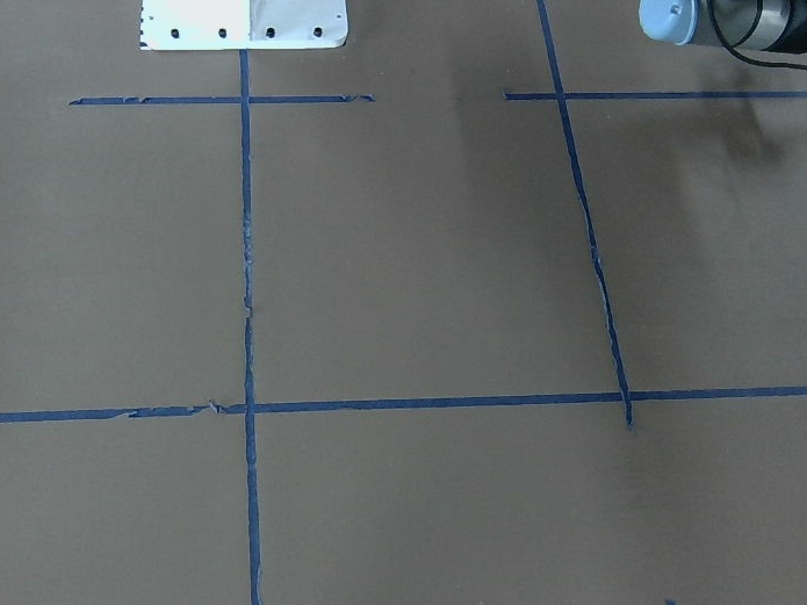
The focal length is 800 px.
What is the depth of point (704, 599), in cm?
77.6
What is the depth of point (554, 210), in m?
0.957
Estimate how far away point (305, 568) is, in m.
0.775
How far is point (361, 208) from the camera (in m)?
0.942
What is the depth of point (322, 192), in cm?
95.0
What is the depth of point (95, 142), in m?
0.960
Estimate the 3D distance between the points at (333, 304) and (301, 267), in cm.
5.6
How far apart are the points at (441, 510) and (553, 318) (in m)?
0.251
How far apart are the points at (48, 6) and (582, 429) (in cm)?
84.1
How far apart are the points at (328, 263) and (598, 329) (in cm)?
30.9
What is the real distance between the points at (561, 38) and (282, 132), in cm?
40.6
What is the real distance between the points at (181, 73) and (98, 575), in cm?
60.5
